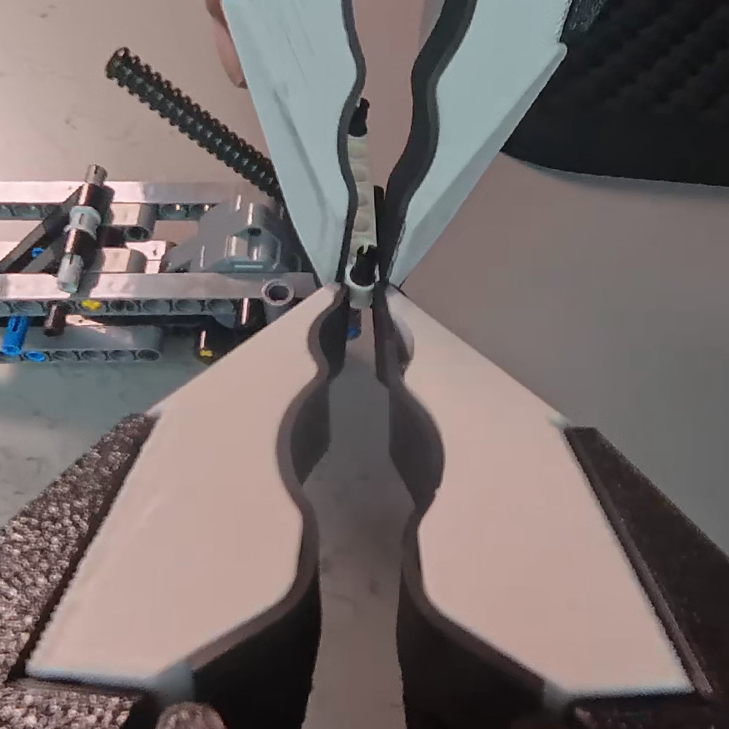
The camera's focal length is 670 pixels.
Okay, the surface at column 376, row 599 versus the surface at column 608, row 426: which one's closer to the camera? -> The surface at column 376, row 599.
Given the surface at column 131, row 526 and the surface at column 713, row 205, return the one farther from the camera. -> The surface at column 713, row 205.
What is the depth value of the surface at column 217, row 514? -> 3.2 inches.
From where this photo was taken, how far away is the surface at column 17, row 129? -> 10.0 inches.
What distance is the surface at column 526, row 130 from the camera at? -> 10.7 inches.
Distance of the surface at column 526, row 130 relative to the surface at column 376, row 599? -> 7.6 inches.
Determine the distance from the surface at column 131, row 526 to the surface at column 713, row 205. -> 11.0 inches.
